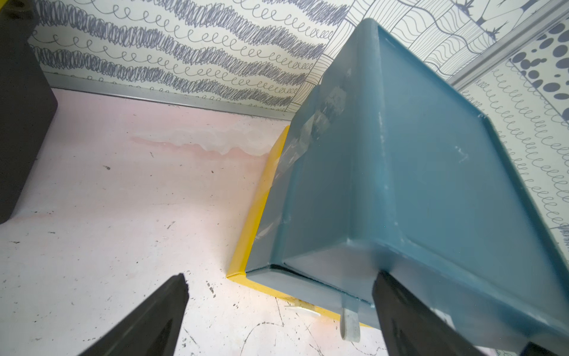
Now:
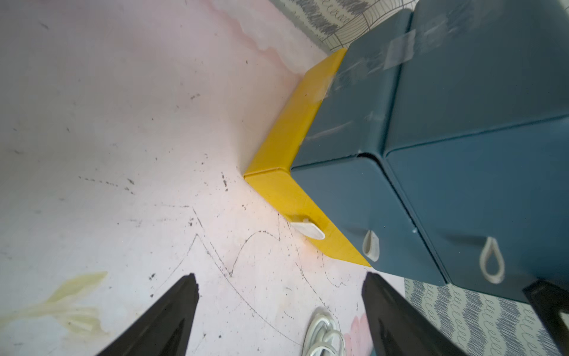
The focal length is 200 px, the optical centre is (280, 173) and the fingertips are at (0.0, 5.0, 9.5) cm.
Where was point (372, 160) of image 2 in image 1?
[280, 269]
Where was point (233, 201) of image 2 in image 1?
[223, 305]
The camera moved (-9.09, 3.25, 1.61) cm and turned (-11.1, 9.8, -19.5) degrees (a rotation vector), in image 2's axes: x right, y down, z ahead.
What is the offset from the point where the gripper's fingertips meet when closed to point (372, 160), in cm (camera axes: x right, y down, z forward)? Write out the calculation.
Same point in image 1: (280, 269)
Lens distortion: small
With the camera's turn undone = (280, 269) rotated by (11.1, -9.8, 19.5) degrees = (223, 217)
Parallax in x = 223 − 372 = -149 px
Pixels from centre = 223 − 280 = -57 px
Depth = (focal length × move right − pixels from centre × move ahead) ÷ parallax = (200 × (-9.09) − (-57) × 1.61) ÷ (-149) = (-1818 − (-91.77)) ÷ (-149) = -1726.23 ÷ (-149) = 11.6 cm
Right of the camera = (x − centre x) × depth ÷ focal length = (372 − 280) × 11.6 ÷ 200 = 5.3 cm
Down from the camera = (y − centre y) × depth ÷ focal length = (160 − 173) × 11.6 ÷ 200 = -0.8 cm
Offset = (right, down, depth) − fingertips = (5.3, -0.8, 11.6) − (0.0, 5.0, 9.5) = (5.3, -5.8, 2.1) cm
Would the fingertips close on that exact spot? no
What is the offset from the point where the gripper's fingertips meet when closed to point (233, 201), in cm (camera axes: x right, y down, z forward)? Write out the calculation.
Same point in image 1: (223, 305)
Lens distortion: small
With the camera's turn undone = (223, 305) rotated by (11.1, -9.8, 19.5) degrees = (157, 233)
Parallax in x = 157 − 233 = -76 px
Pixels from centre = 157 − 280 = -123 px
Depth = (focal length × move right − pixels from centre × move ahead) ÷ parallax = (200 × (-9.09) − (-123) × 1.61) ÷ (-76) = (-1818 − (-198.03)) ÷ (-76) = -1619.97 ÷ (-76) = 21.3 cm
Right of the camera ≈ -5.1 cm
Down from the camera ≈ 2.8 cm
Offset = (right, down, depth) − fingertips = (-5.1, 2.8, 21.3) − (0.0, 5.0, 9.5) = (-5.1, -2.2, 11.8) cm
Would the fingertips close on that exact spot? no
